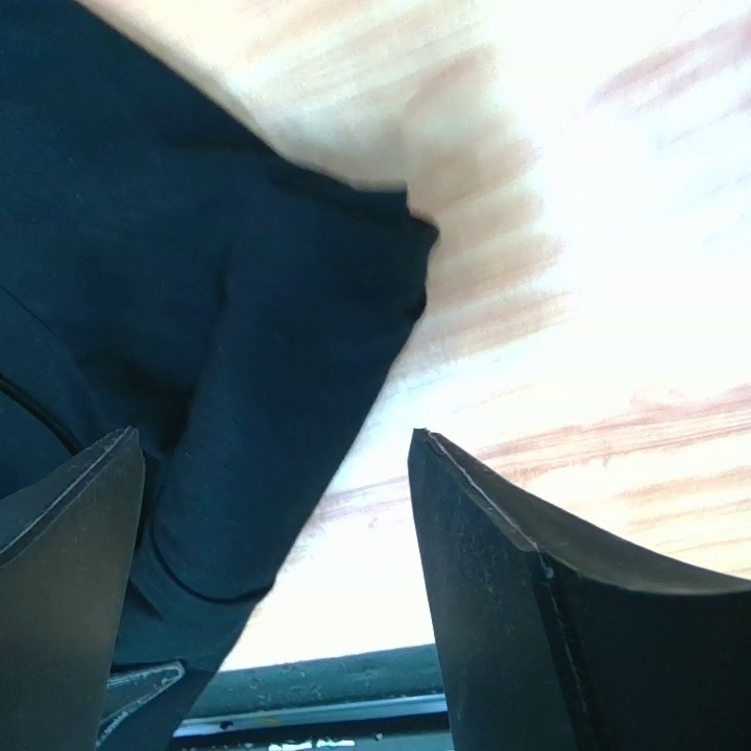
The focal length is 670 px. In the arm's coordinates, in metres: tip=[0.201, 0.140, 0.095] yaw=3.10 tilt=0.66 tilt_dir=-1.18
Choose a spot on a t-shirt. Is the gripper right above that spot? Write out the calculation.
T-shirt: at (9, 236)
Going straight down, the gripper lands at: (339, 374)
Error right in the image ≈ -0.130 m
Error up in the image ≈ 0.038 m
Image right, in the arm's axes = (cos(yaw), sin(yaw)) = (cos(3.10), sin(3.10)) = (-0.999, 0.042)
Image up, in the arm's axes = (-sin(yaw), cos(yaw)) = (-0.042, -0.999)
Move = error right * image right + error up * image up = -0.130 * (-0.999, 0.042) + 0.038 * (-0.042, -0.999) = (0.128, -0.043) m
New position = tip + move = (0.201, 0.140) + (0.128, -0.043) = (0.329, 0.097) m
Length of the move = sqrt(0.128^2 + (-0.043)^2) = 0.135 m
Lined up (within 0.02 m)? 0.135 >= 0.02, so no
